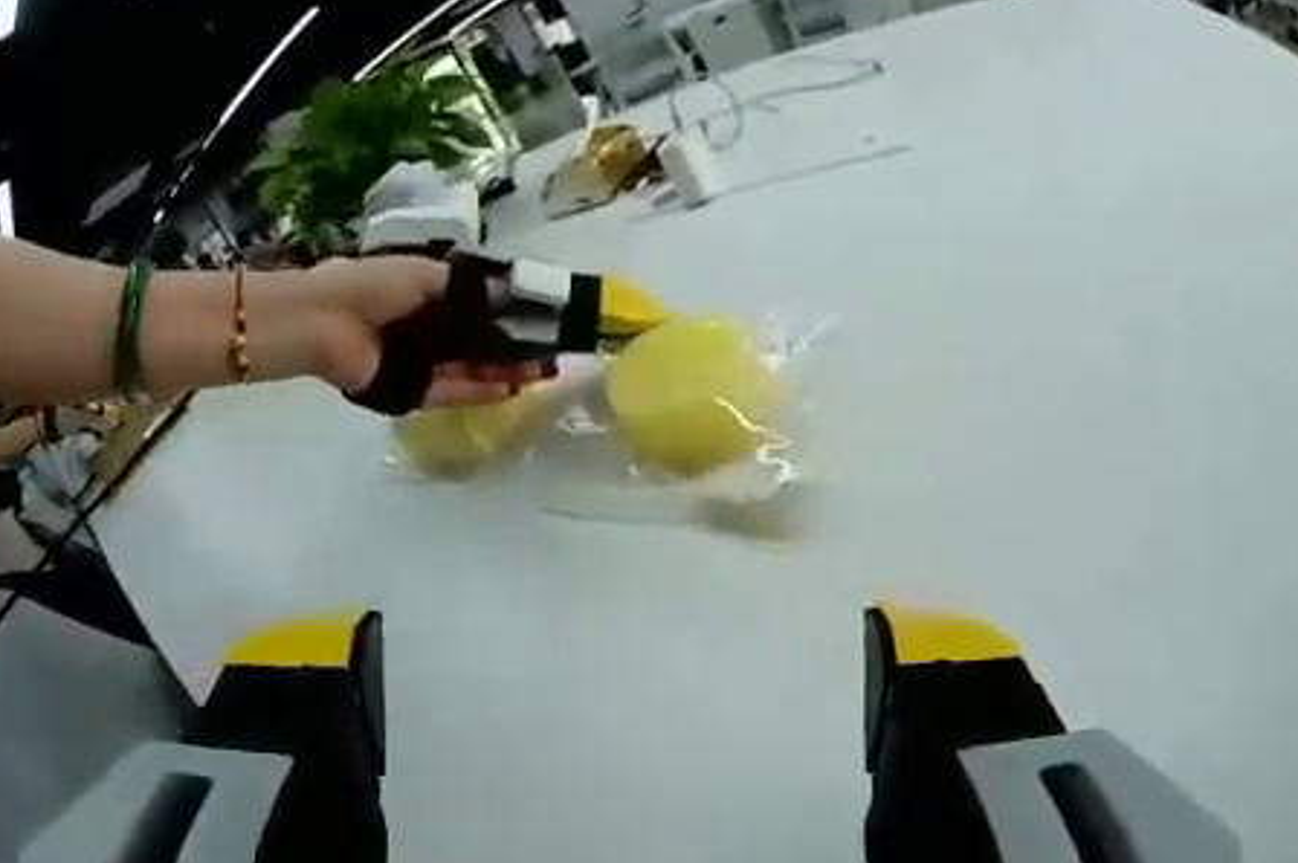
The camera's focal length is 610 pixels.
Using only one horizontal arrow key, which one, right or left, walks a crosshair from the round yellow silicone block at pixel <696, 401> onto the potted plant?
left

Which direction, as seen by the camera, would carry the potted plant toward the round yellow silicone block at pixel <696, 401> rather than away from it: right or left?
right

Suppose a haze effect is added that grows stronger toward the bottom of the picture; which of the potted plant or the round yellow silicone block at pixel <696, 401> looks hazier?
the round yellow silicone block

